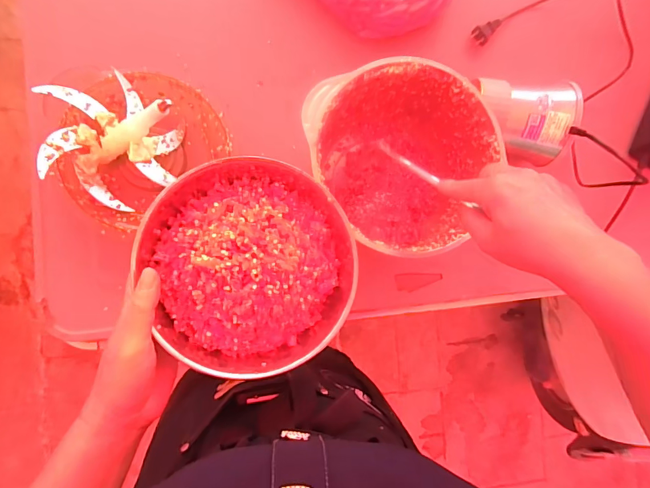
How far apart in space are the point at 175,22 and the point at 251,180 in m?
0.313

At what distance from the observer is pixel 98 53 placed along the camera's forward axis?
18.89 inches

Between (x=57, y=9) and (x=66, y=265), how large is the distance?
1.015 feet

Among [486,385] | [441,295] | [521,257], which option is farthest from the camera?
[486,385]

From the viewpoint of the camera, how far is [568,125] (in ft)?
1.545

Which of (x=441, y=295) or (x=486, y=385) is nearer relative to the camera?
(x=441, y=295)

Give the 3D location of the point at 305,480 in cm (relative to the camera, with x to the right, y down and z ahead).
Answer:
(-1.0, 11.8, 19.4)

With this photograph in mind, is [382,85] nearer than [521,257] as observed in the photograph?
No

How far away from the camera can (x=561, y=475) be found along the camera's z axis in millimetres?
1444

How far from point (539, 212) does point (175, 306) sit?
28.9cm

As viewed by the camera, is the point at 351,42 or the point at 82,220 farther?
the point at 351,42

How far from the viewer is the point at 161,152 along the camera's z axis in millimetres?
464

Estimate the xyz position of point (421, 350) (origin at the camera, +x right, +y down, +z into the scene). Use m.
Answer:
(0.339, 0.376, 1.377)

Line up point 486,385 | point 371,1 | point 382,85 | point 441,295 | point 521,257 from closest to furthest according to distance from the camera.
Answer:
point 521,257, point 382,85, point 371,1, point 441,295, point 486,385

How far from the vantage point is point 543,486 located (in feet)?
4.809

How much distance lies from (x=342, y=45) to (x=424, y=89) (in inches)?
5.96

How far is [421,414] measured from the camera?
1.373 metres

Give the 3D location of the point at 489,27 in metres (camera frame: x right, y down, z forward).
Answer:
(0.237, -0.311, 0.561)

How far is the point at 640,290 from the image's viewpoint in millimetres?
241

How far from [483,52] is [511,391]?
4.066 feet

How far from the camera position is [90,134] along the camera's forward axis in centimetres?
43.5

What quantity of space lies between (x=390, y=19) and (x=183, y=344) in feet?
1.539

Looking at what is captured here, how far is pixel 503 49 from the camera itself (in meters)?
0.580
